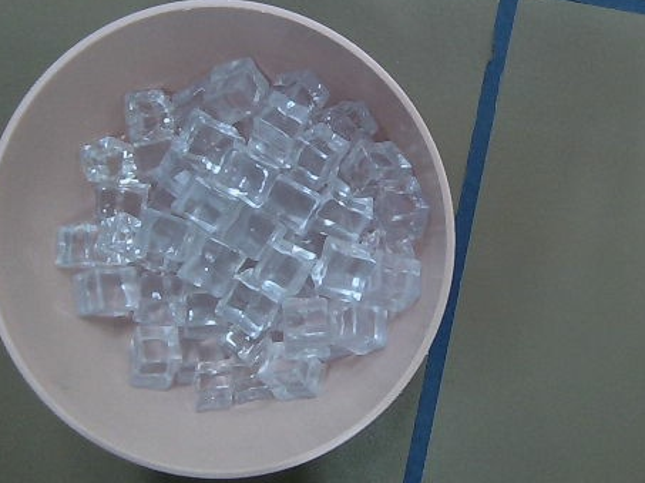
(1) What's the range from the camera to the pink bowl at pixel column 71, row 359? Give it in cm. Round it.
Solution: 31 centimetres
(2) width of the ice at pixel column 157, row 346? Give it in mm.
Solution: 24 millimetres
